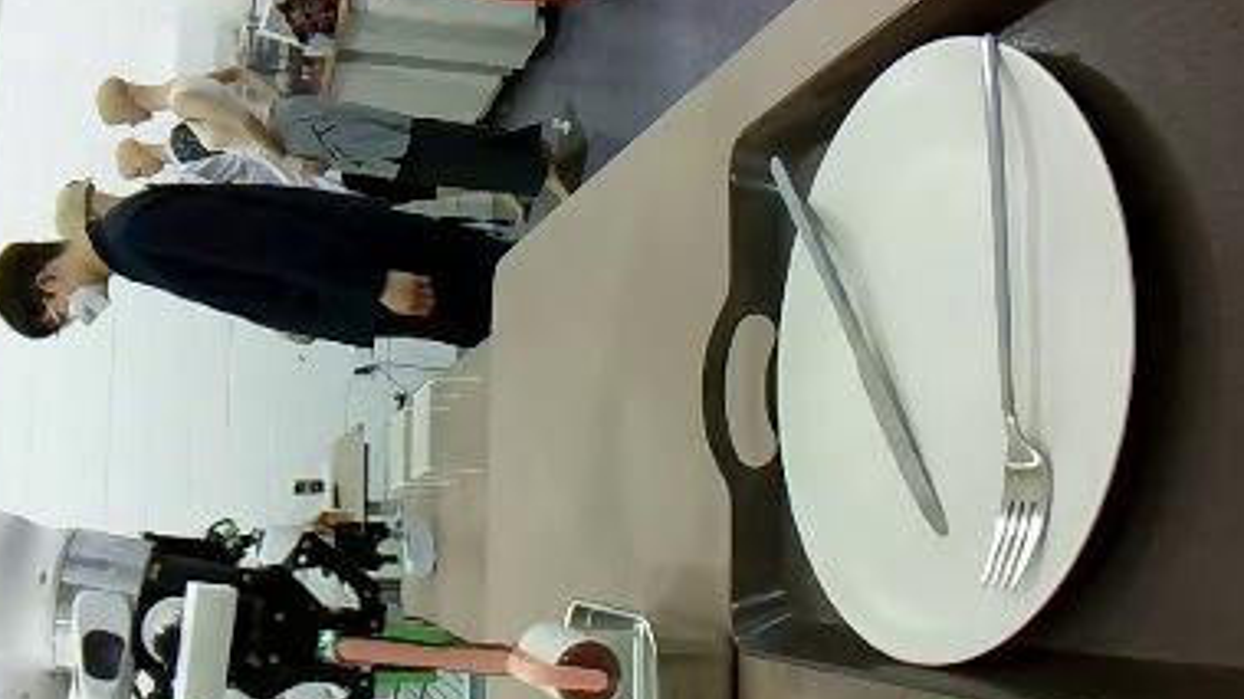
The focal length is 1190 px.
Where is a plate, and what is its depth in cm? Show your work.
Position in the image: (897, 195)
Edge pixels: (927, 664), (981, 73)
Size in pixels = √((981 − 927)² + (664 − 73)²) = 593 px
Actual size ≈ 24.3 cm
Depth = focal length × actual size / size in pixels = 1190 × 24.3 / 593 = 48.8 cm
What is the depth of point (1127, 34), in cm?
39.0
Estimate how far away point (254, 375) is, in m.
4.509
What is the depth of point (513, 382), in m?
1.269
